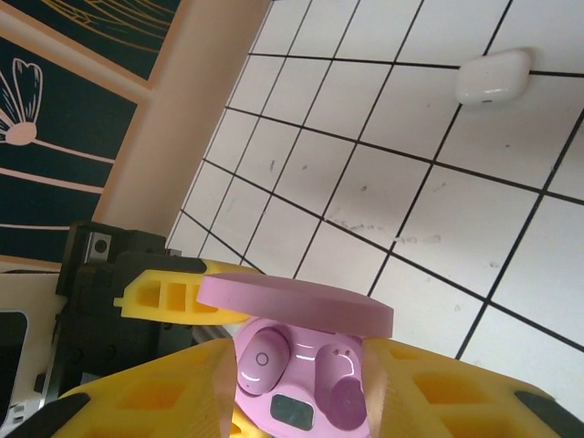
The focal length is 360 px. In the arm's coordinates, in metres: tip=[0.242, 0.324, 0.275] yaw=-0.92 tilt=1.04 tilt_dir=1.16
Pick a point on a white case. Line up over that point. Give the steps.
White case: at (493, 77)
Where the gripper would land: (353, 357)
Offset right in the image ~ 0.041 m
Offset up in the image ~ 0.237 m
Image right, in the arm's axes = (cos(yaw), sin(yaw)) = (cos(-0.92), sin(-0.92)) = (0.606, -0.796)
Image up, in the arm's axes = (-sin(yaw), cos(yaw)) = (0.796, 0.606)
Move = offset right * image right + offset up * image up = 0.041 * (0.606, -0.796) + 0.237 * (0.796, 0.606) = (0.213, 0.111) m
Target = tip + move = (0.242, 0.324) + (0.213, 0.111) = (0.455, 0.435) m
Distance to move = sqrt(0.213**2 + 0.111**2) = 0.240 m
Already lined up (within 0.02 m)? 0.240 >= 0.02, so no
